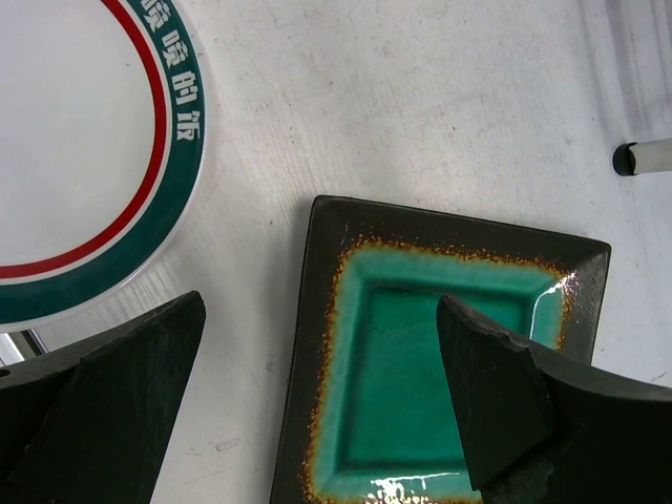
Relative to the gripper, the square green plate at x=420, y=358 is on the right.
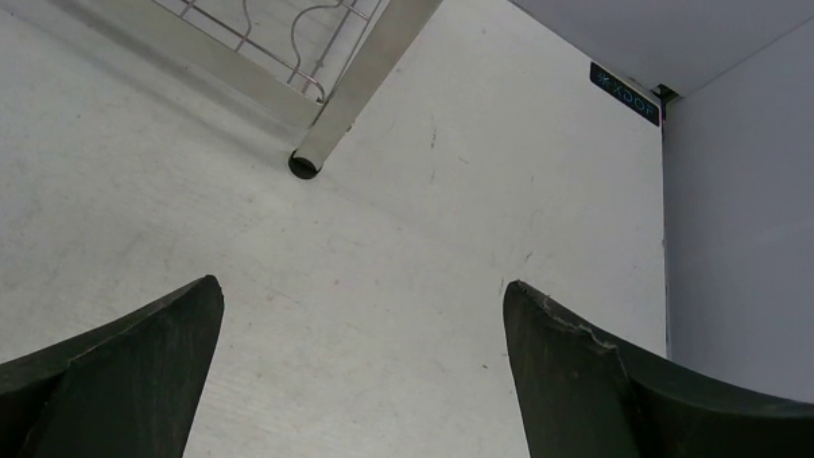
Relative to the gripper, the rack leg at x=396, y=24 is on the right.
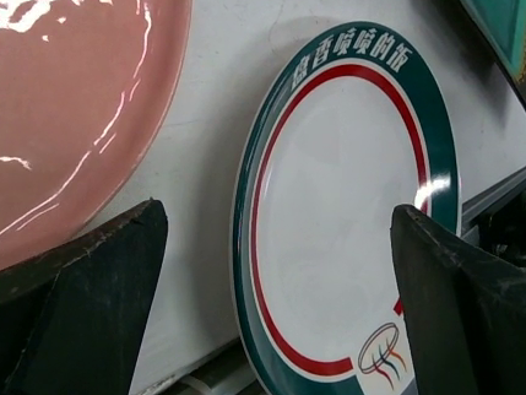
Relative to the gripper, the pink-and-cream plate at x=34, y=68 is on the left.
